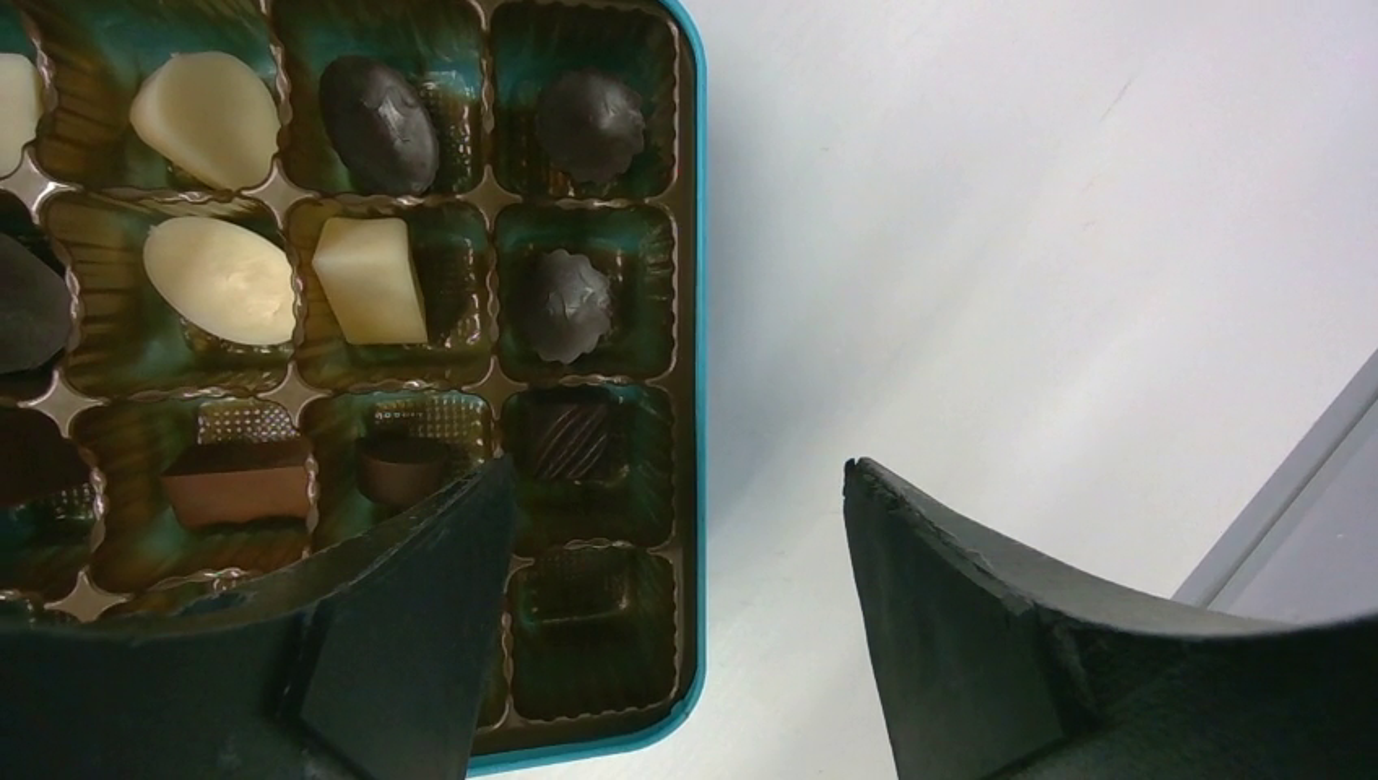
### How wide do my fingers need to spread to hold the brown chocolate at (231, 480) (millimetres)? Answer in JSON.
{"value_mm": 20}

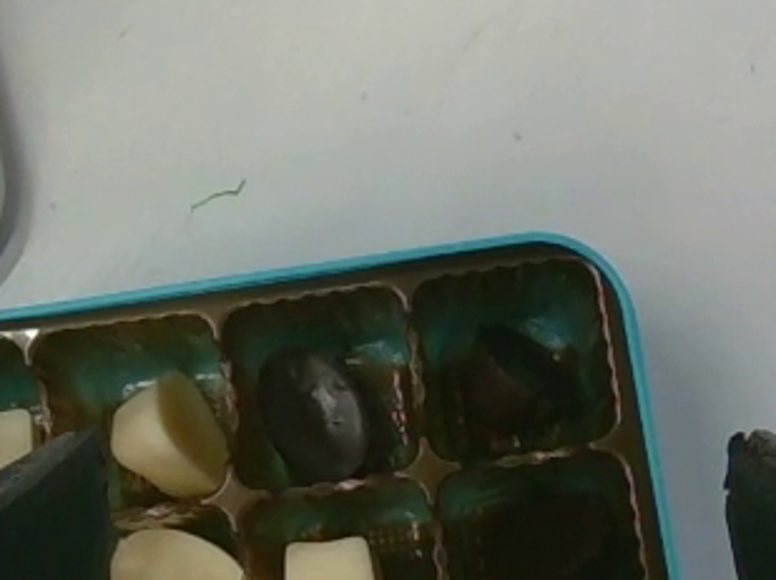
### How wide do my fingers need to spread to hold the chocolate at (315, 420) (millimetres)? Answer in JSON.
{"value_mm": 24}

